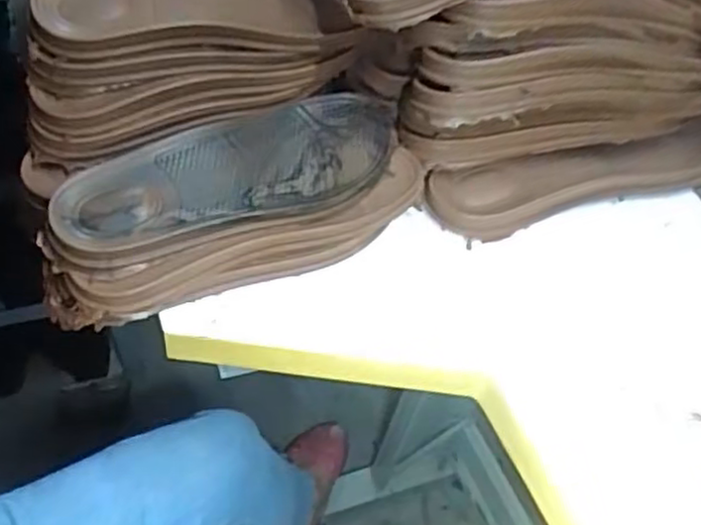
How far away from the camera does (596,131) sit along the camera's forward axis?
605 millimetres

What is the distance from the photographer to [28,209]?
735mm

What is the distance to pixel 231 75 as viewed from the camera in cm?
56.5

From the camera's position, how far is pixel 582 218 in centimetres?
60.0

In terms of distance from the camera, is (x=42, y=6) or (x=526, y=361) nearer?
(x=42, y=6)

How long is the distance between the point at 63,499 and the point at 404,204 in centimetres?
37.2

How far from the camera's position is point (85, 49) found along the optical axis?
514 mm

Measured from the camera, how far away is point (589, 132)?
1.983 ft

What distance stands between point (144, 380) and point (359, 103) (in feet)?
2.717

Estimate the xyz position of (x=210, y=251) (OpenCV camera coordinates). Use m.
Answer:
(-0.100, -0.008, 0.492)

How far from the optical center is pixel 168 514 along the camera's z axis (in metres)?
0.582

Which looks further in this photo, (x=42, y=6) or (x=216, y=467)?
(x=216, y=467)

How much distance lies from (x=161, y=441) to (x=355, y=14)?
411mm

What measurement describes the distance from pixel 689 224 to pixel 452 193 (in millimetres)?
189

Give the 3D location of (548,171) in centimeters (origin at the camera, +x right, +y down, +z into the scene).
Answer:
(15.5, -7.3, 60.1)

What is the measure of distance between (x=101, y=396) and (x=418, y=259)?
770mm

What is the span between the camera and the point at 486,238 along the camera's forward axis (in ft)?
1.899

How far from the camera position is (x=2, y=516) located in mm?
540

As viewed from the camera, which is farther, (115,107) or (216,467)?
(216,467)

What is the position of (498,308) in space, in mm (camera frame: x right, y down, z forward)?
(111, 36, 576)
